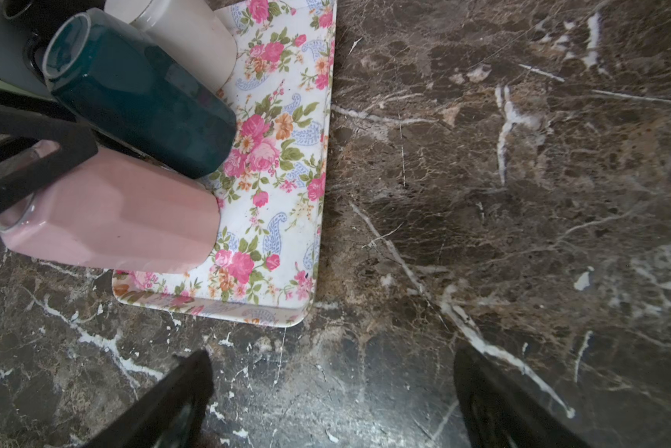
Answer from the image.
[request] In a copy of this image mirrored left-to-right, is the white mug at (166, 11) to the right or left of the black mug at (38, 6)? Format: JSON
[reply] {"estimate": "left"}
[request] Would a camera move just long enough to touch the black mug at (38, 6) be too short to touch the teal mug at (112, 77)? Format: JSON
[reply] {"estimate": "no"}
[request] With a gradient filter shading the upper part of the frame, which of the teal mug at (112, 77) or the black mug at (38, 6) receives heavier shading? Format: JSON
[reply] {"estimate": "the black mug"}
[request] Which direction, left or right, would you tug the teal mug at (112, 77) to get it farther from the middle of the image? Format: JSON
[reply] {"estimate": "left"}
